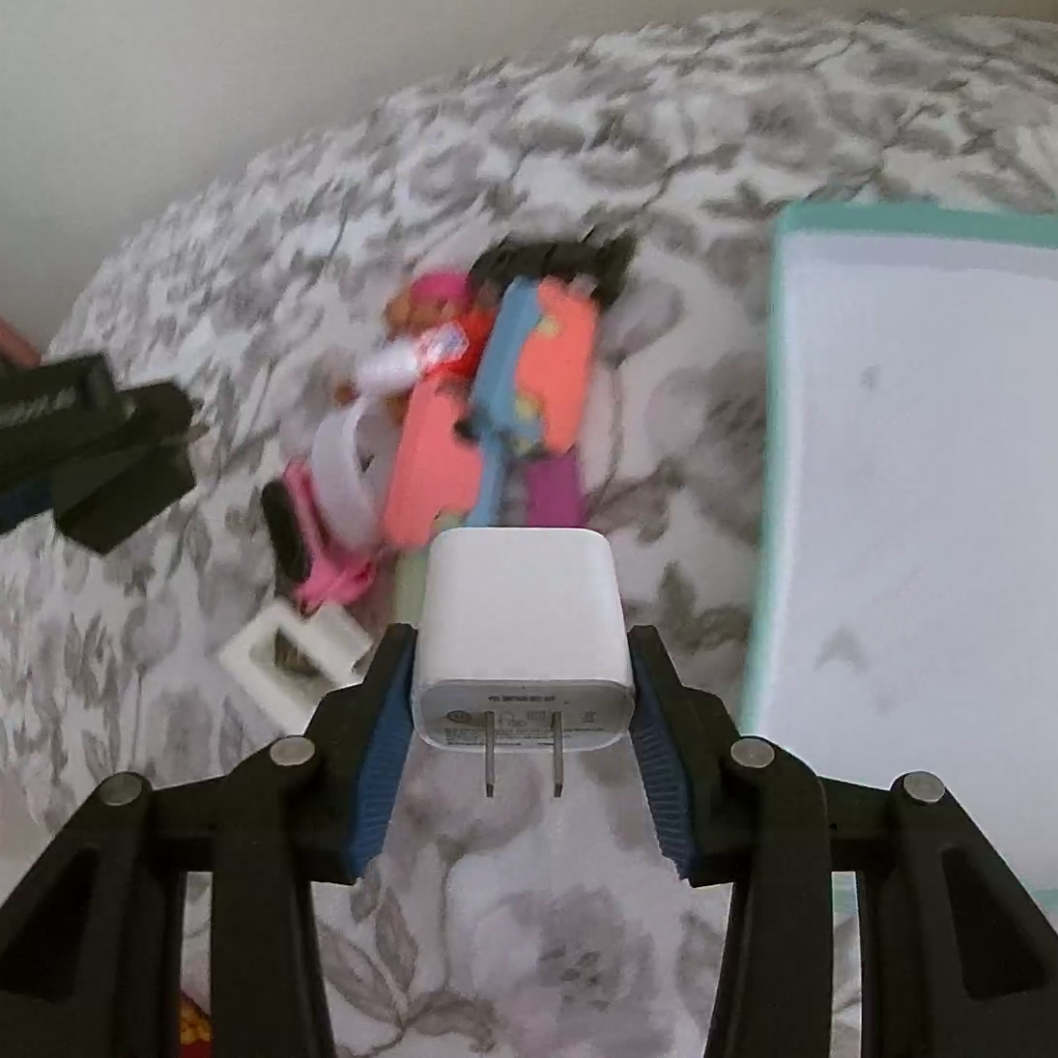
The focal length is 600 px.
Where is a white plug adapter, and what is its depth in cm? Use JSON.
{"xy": [521, 624], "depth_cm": 10.8}
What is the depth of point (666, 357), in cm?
22.8
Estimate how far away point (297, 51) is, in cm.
48.3
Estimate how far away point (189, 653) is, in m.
0.262
